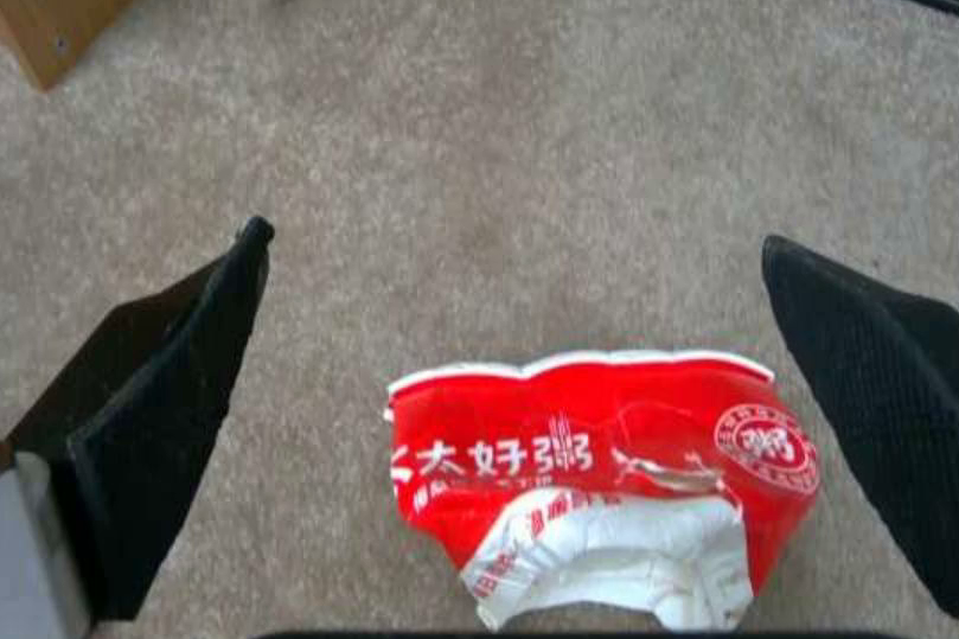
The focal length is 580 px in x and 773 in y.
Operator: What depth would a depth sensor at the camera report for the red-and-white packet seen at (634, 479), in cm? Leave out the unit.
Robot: 19.3
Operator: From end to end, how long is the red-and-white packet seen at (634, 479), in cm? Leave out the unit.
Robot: 14.2
